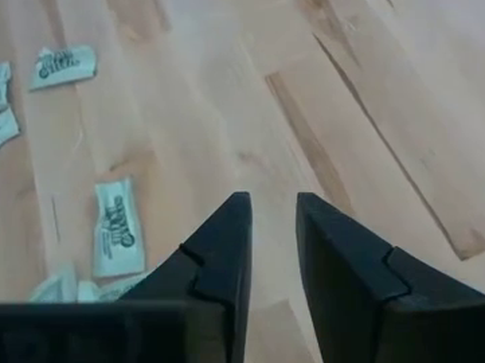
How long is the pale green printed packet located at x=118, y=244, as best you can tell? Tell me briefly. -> My estimate is 2.3 inches.
